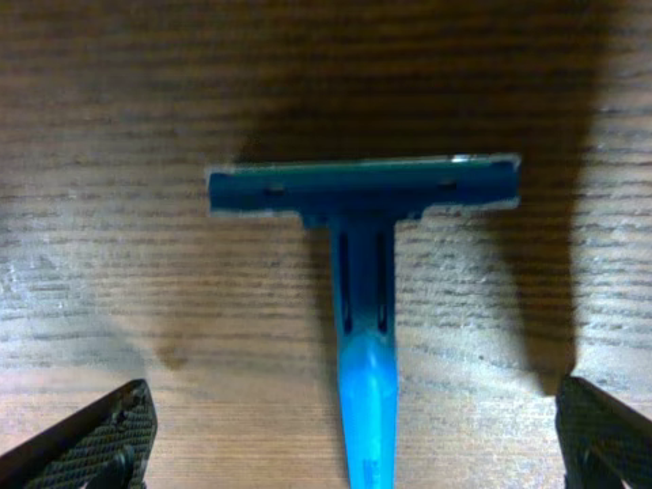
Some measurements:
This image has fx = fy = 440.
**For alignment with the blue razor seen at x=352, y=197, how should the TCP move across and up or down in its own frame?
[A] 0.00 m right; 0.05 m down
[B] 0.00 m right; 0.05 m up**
[B] 0.00 m right; 0.05 m up

